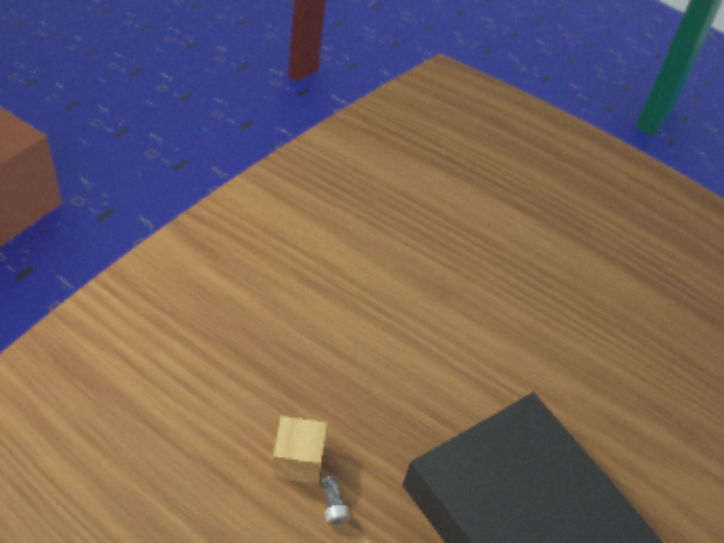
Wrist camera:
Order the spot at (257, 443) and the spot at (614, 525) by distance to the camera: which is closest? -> spot at (614, 525)
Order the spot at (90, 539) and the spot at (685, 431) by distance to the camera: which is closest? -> spot at (90, 539)
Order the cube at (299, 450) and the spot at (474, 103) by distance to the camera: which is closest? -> cube at (299, 450)
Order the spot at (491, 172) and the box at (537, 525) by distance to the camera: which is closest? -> box at (537, 525)
